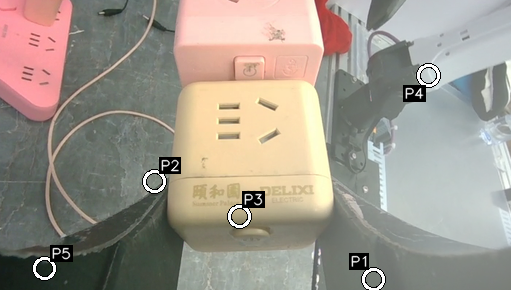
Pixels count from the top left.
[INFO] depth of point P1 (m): 0.072
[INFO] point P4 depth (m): 0.414
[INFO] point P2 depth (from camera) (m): 0.349
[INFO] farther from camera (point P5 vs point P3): point P3
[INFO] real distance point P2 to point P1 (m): 0.310
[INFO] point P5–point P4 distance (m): 0.465
